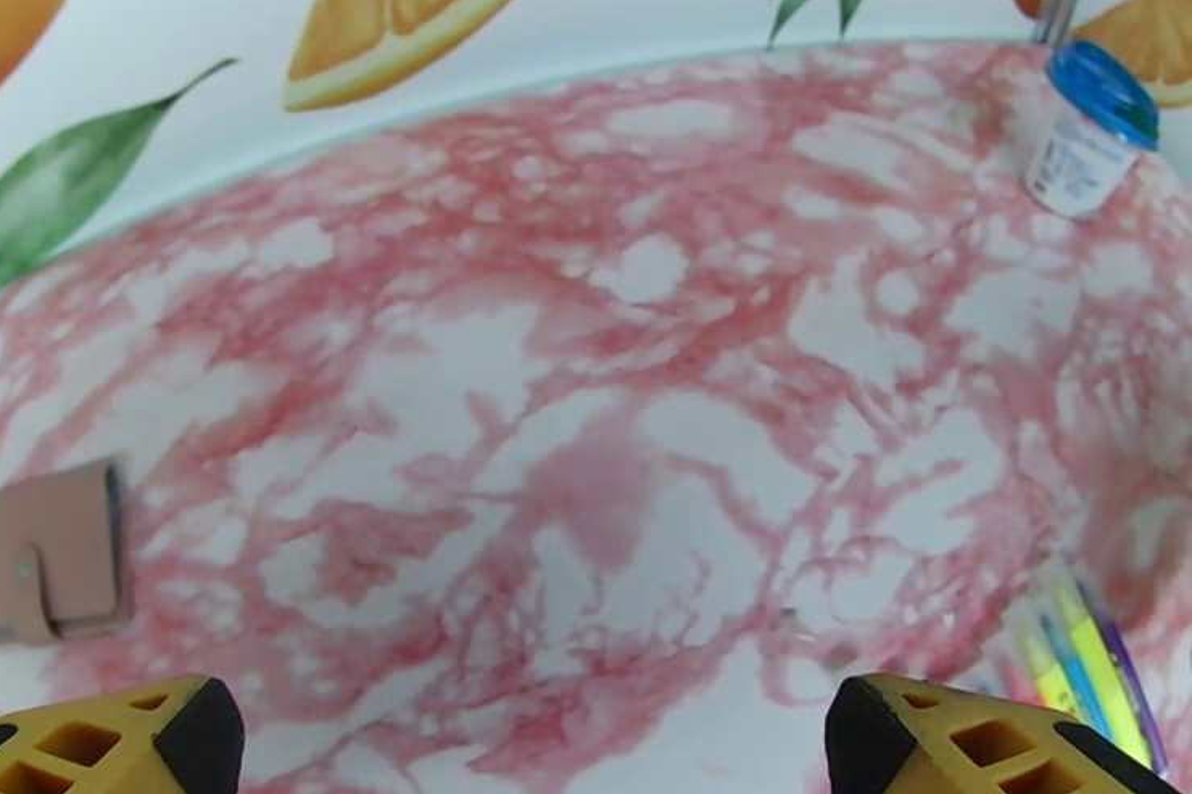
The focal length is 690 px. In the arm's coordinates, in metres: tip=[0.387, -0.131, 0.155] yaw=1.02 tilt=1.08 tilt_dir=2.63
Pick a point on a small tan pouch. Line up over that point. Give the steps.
Small tan pouch: pixel (49, 556)
Going straight down, the gripper lands at: (567, 768)
Error right in the picture ≈ -0.230 m
Error up in the picture ≈ 0.065 m
Picture right, in the arm's axes = (cos(yaw), sin(yaw)) = (cos(1.02), sin(1.02)) = (0.523, 0.852)
Picture up, in the arm's axes = (-sin(yaw), cos(yaw)) = (-0.852, 0.523)
Move = error right × picture right + error up × picture up = -0.230 × (0.523, 0.852) + 0.065 × (-0.852, 0.523) = (-0.176, -0.162) m
New position = tip + move = (0.387, -0.131) + (-0.176, -0.162) = (0.211, -0.293) m
Length of the move = √((-0.176)² + (-0.162)²) = 0.239 m
Already lined up (within 0.02 m)? 0.239 ≥ 0.02, so no
